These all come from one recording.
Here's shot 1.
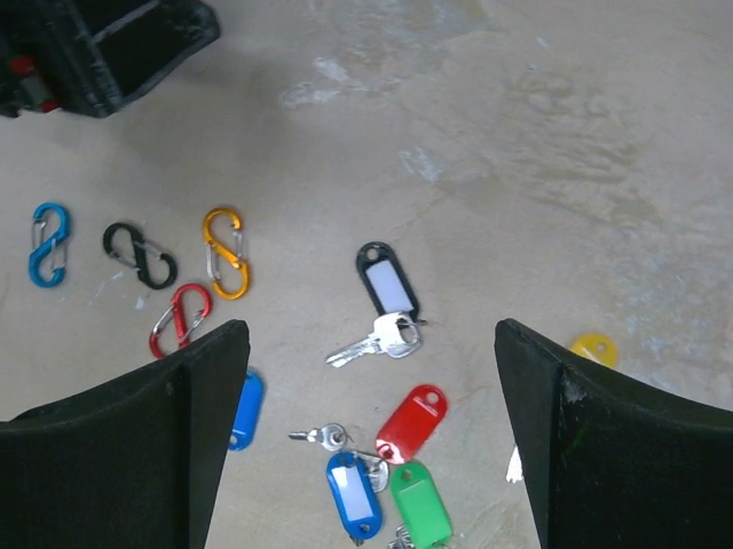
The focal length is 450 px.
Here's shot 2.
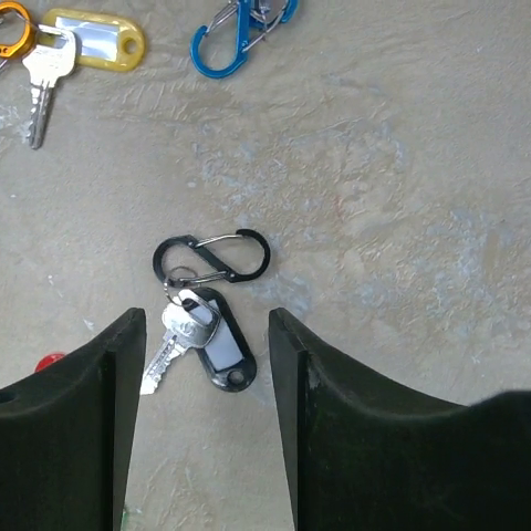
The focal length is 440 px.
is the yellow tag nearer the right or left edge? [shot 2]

left

